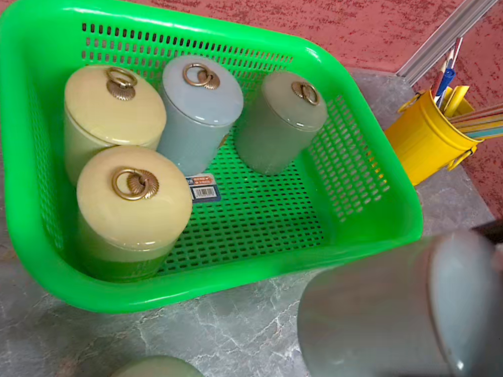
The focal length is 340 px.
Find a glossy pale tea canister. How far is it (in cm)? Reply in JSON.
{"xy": [115, 114], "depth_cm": 25.2}
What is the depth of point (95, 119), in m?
0.247
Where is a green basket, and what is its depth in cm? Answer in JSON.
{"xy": [337, 209], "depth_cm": 41.8}
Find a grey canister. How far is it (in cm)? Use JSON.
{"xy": [284, 118], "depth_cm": 34.6}
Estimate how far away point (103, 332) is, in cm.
27.5
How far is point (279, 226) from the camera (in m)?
0.393
